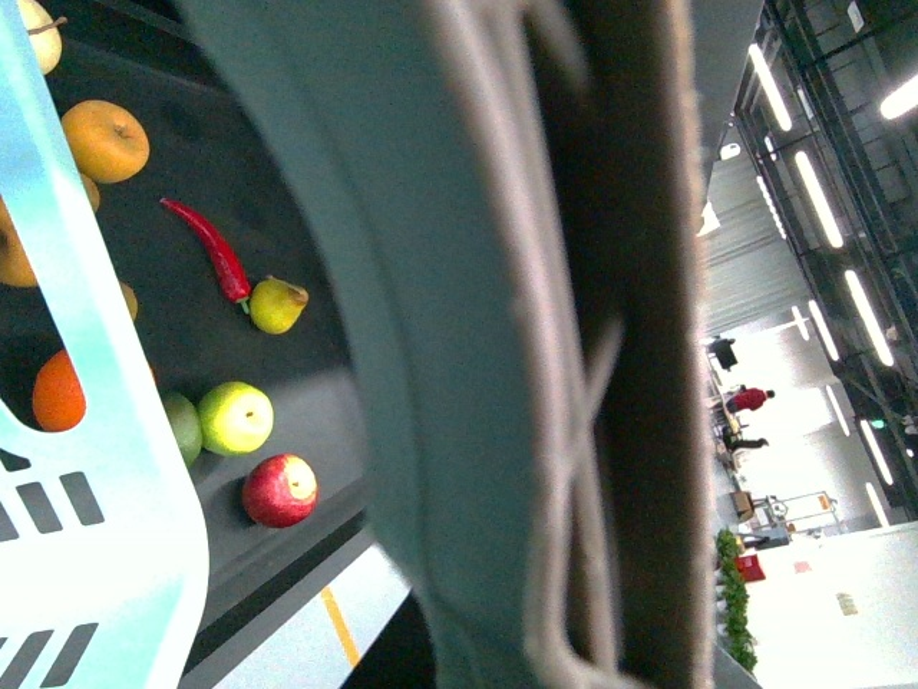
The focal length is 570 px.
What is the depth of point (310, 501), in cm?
65.3
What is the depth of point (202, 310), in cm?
68.4
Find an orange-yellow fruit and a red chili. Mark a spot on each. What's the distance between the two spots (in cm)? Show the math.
Orange-yellow fruit: pixel (109, 144), depth ≈ 57.5 cm
Red chili: pixel (234, 283), depth ≈ 71.5 cm
Difference across the image ≈ 14.5 cm
Depth difference = 71.5 - 57.5 = 14.0 cm
Straight-line distance = √(difference across the image² + depth difference²) = √(14.5² + 14.0²) = 20.2 cm
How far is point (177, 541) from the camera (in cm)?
21.4
